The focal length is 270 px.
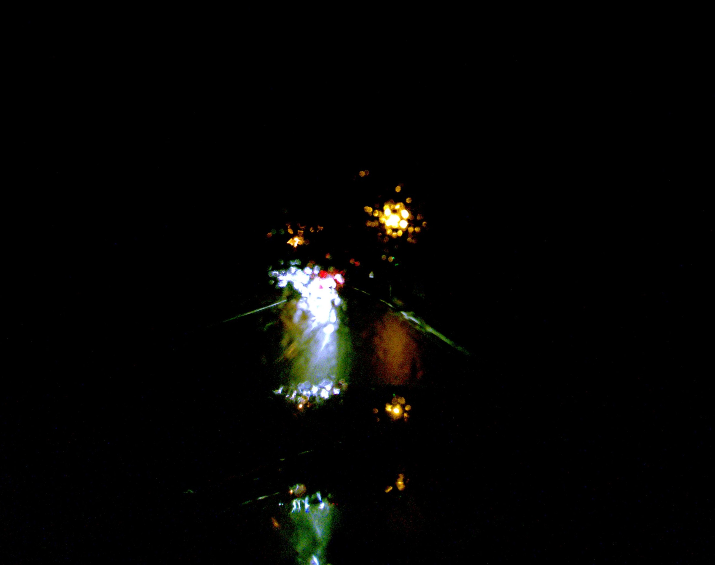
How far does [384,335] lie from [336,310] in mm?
6702

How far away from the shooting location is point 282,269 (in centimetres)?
2595

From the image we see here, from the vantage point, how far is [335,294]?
94.2 feet

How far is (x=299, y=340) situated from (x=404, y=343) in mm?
2723

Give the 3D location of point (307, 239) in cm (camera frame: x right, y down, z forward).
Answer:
(-536, -402, 2629)

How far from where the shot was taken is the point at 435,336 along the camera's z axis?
736 centimetres

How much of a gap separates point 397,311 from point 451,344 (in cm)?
689

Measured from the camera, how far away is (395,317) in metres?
11.2

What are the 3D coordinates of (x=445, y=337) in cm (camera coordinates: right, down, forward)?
(217, 146, 698)

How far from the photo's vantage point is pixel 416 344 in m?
6.43

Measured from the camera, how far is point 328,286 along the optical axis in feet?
93.4

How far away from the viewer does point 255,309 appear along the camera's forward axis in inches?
573

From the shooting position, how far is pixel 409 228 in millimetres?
36321

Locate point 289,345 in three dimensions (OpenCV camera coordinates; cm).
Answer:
(-179, 155, 654)

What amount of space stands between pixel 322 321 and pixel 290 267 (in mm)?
17404

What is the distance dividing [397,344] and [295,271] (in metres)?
21.5

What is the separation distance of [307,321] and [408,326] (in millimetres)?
3887

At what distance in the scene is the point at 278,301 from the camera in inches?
764
